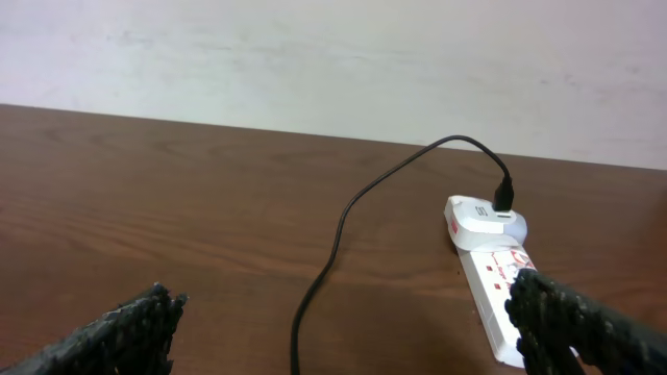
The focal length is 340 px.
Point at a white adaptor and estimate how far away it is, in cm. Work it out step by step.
Position in the image: (487, 232)
Endpoints: (470, 287), (533, 264)
Size in pixels = √((533 − 470)² + (287 − 264)²) = 67 px
Real size ≈ 6.6 cm
Distance = focal length × real size / size in pixels = 340 × 6.6 / 67 = 33.5 cm
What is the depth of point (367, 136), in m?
0.619
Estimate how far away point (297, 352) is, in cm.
25.8
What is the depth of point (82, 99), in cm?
63.6
